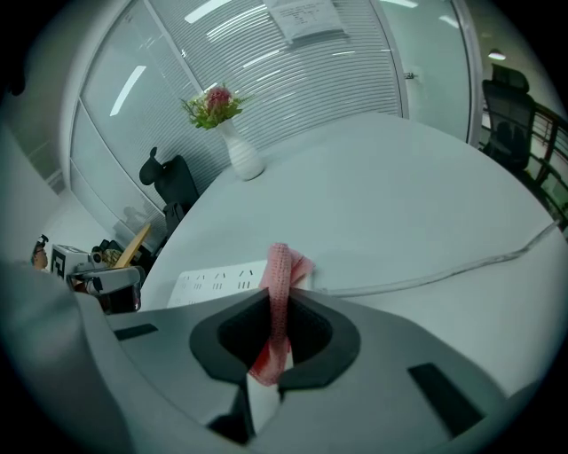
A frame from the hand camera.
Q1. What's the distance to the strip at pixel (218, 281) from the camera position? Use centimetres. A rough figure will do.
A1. 16 centimetres

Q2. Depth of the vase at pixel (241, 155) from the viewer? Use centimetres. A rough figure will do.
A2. 39 centimetres

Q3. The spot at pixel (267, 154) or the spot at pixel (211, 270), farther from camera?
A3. the spot at pixel (267, 154)

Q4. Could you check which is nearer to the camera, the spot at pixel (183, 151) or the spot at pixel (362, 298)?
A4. the spot at pixel (362, 298)

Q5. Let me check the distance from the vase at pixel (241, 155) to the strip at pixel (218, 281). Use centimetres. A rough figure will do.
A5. 38 centimetres

